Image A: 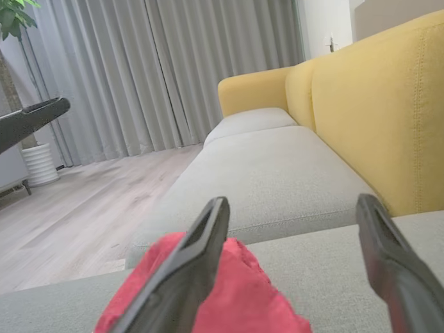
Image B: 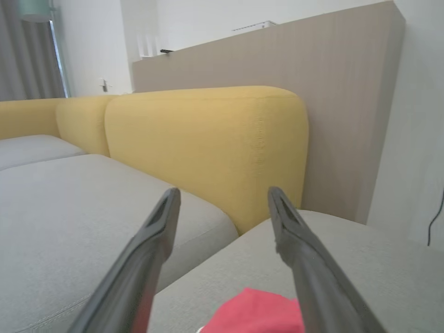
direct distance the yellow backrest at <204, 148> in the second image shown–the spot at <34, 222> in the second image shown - 0.5 m
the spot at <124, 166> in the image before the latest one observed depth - 3.4 m
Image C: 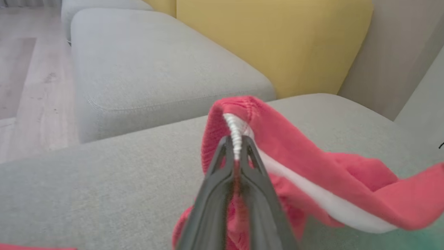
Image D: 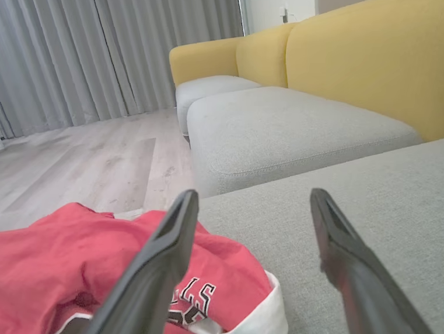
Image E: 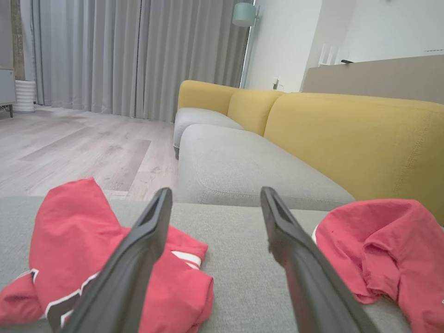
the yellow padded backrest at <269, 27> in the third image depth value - 0.7 m
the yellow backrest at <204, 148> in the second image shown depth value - 0.7 m
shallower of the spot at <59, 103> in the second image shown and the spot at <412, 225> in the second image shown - the spot at <412, 225> in the second image shown
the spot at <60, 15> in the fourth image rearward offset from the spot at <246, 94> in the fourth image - 1.8 m
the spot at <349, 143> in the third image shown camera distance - 0.4 m
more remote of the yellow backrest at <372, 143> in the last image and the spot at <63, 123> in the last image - the spot at <63, 123> in the last image
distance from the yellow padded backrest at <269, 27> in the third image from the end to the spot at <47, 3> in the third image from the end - 3.1 m
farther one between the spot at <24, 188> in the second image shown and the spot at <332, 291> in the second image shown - the spot at <24, 188> in the second image shown
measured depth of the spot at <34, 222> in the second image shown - 0.5 m
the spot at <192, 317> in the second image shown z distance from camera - 0.3 m
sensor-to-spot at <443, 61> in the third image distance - 0.7 m
